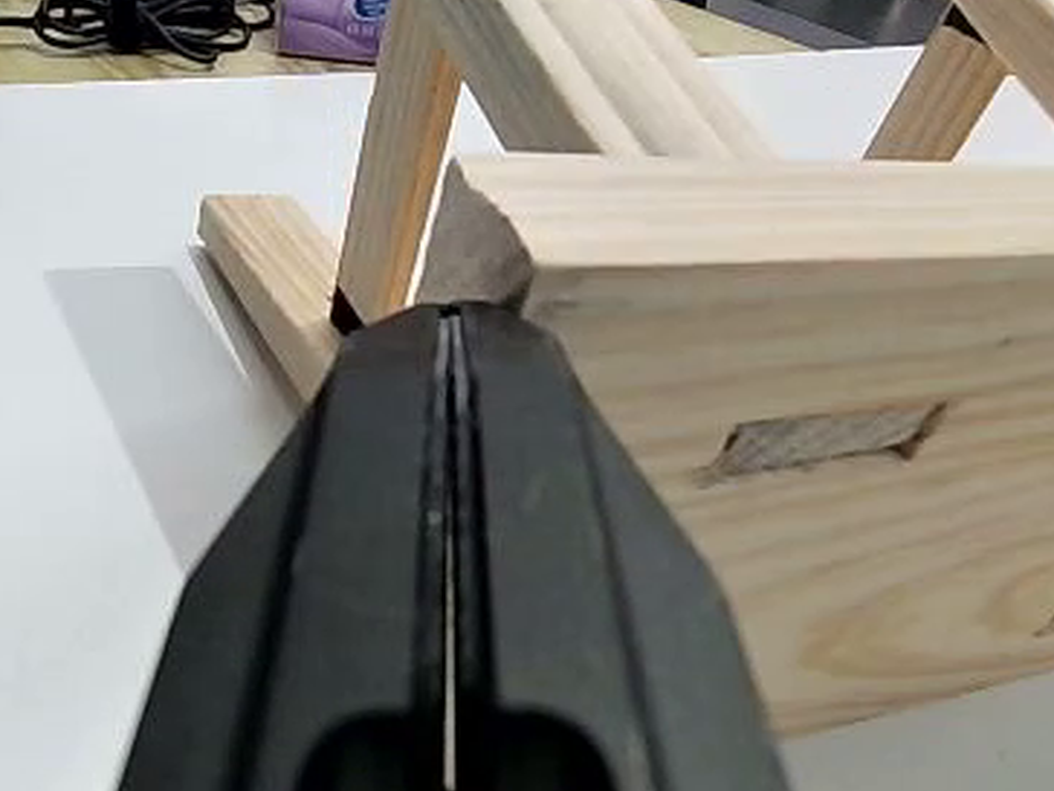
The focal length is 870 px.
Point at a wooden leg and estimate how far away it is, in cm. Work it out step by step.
Location: (959, 76)
Edges: (902, 87), (972, 127)
Apparent size = sqrt((972 - 902)**2 + (127 - 87)**2) = 81 px
Actual size ~ 2.1 cm
Distance from the camera = focal length * actual size / apparent size = 870 * 2.1 / 81 = 22.6 cm
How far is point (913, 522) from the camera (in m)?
0.155
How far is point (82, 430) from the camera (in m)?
0.249
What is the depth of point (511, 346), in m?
0.082
